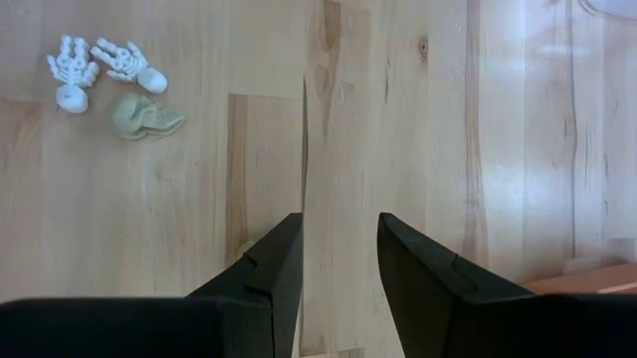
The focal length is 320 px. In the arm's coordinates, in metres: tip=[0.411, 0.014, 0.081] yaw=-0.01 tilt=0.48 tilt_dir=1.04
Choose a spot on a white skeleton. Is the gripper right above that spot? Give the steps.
White skeleton: pixel (131, 70)
Where the gripper would land: (298, 215)
Offset right in the image ≈ -0.088 m
Offset up in the image ≈ 0.073 m
Image right, in the arm's axes = (cos(yaw), sin(yaw)) = (cos(-0.01), sin(-0.01)) = (1.000, -0.010)
Image up, in the arm's axes = (-sin(yaw), cos(yaw)) = (0.010, 1.000)
Move = offset right × image right + offset up × image up = -0.088 × (1.000, -0.010) + 0.073 × (0.010, 1.000) = (-0.087, 0.074) m
Goal = tip + move = (0.411, 0.014) + (-0.087, 0.074) = (0.324, 0.088) m
Length of the move = √((-0.087)² + 0.074²) = 0.114 m
Lined up (within 0.02 m)? 0.114 ≥ 0.02, so no
